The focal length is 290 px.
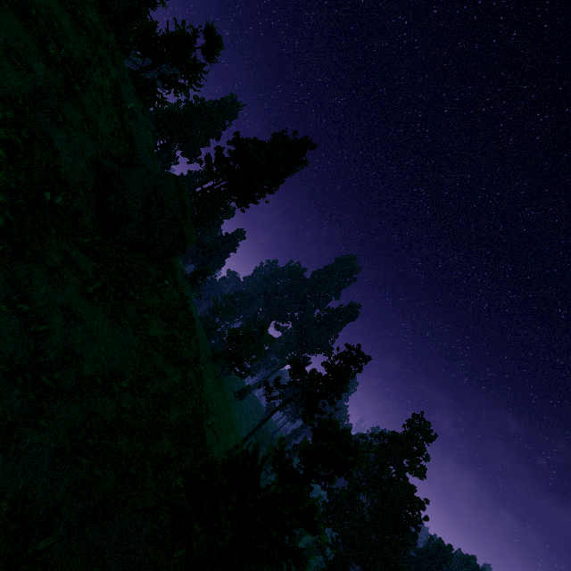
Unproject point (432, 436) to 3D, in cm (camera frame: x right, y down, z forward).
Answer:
(3235, 3334, 6294)

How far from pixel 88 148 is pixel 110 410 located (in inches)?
386

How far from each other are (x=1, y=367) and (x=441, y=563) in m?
115

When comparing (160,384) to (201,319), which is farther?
(201,319)

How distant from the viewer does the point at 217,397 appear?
4531 centimetres

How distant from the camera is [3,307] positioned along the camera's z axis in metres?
7.07

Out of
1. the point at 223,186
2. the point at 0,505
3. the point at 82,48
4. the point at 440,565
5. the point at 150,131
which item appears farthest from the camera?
the point at 440,565

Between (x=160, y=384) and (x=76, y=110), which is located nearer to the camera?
(x=76, y=110)

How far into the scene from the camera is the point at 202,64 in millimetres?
25000

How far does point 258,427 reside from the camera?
3800 centimetres

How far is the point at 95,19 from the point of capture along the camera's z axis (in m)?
11.7

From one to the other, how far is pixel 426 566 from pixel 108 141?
117m

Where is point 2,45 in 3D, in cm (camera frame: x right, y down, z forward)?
(-788, -669, 794)

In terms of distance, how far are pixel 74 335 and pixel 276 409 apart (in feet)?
113

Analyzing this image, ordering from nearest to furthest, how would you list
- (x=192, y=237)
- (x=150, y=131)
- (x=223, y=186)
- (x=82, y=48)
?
1. (x=82, y=48)
2. (x=192, y=237)
3. (x=150, y=131)
4. (x=223, y=186)

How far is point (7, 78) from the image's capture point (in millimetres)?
8094

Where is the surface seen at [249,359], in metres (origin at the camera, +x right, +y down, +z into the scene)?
(-9.37, 19.31, 74.00)

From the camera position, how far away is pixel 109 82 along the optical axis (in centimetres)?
1259

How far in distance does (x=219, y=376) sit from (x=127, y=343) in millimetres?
44968

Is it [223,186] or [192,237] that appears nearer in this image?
[192,237]

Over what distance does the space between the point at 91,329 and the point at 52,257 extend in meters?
2.58

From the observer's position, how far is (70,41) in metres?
10.1

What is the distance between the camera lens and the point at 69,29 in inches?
396
